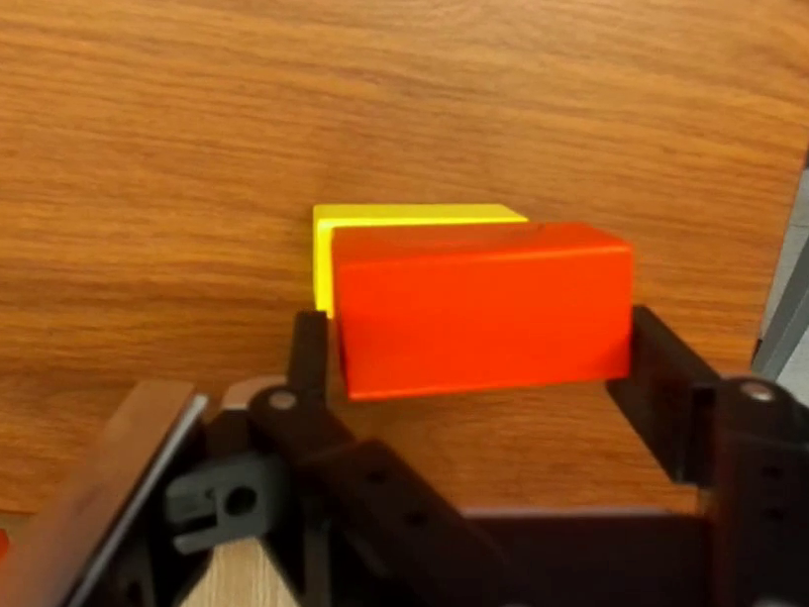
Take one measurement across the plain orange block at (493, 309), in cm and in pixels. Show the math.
Physical span ≈ 6.1 cm
Edge pixels: (337, 314), (630, 305)
Apparent span = √((630 - 337)² + (314 - 305)²) = 293 px
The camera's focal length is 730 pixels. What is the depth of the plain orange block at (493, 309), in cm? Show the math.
Distance from the camera = focal length × physical span / apparent span = 730 × 6.1 / 293 = 15.2 cm
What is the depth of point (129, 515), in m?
0.09
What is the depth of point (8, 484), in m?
0.25
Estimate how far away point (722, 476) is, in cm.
9.5
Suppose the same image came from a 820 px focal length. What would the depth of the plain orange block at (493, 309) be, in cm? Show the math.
Distance from the camera = focal length × physical span / apparent span = 820 × 6.1 / 293 = 17.1 cm
